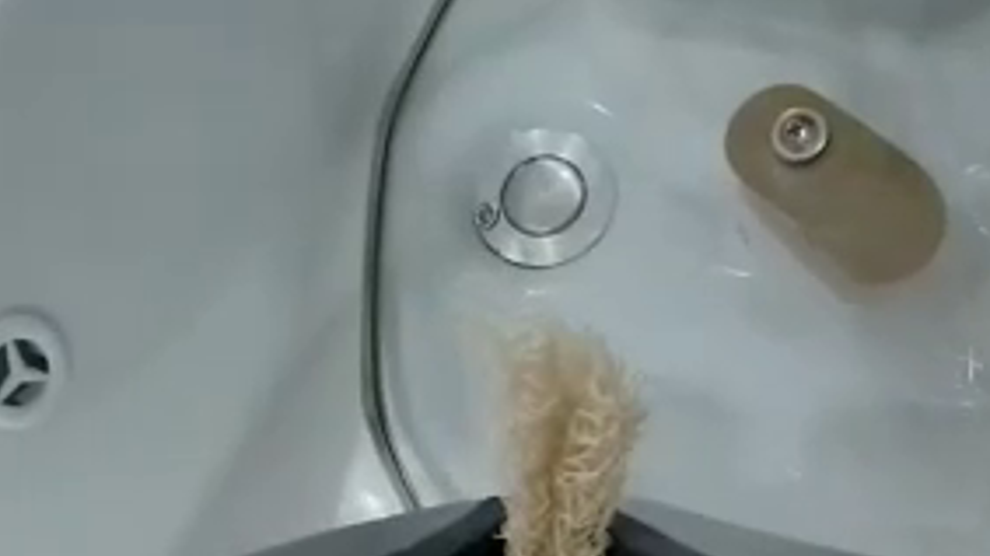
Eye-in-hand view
To grasp the drain at (x=547, y=194), the gripper must open about 0.06 m.
The drain at (x=547, y=194) is at a depth of 0.21 m.
